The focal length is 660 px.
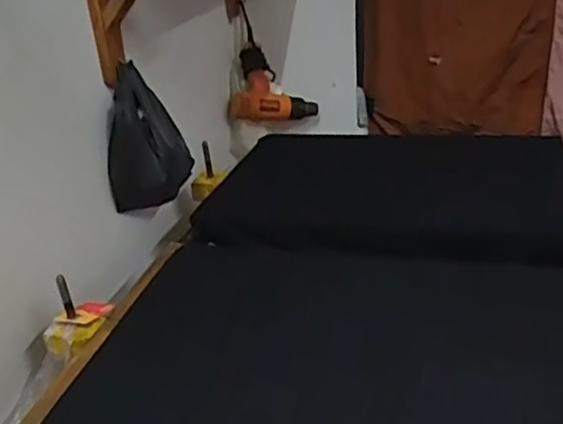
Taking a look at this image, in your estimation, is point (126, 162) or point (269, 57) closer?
point (126, 162)

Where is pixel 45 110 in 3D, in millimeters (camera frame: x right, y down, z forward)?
(-394, -169, 1102)

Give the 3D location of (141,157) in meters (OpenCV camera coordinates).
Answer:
(-0.235, -0.092, 1.110)

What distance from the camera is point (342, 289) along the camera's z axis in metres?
1.019

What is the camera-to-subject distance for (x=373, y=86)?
157.8cm

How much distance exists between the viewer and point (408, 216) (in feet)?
3.418

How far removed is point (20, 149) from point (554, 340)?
871 millimetres

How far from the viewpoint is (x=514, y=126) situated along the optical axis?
5.338ft

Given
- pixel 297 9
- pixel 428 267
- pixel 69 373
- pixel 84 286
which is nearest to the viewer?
pixel 69 373

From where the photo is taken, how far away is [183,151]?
1.159m

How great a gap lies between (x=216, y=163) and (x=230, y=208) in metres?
0.611

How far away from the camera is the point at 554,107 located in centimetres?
149.0

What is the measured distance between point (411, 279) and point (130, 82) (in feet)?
1.830

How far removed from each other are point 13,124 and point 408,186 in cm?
67.4

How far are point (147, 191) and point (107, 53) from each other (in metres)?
0.240

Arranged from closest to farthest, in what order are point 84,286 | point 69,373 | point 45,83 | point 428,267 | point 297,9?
point 69,373
point 428,267
point 45,83
point 84,286
point 297,9

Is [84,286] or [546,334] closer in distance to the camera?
[546,334]

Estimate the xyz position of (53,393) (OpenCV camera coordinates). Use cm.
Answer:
(-26.8, 21.3, 77.6)

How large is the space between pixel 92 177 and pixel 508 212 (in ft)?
2.388

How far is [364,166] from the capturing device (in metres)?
1.189

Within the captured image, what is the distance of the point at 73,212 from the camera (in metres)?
1.174

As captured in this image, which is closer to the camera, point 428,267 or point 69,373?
point 69,373

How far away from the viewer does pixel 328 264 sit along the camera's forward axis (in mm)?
1012
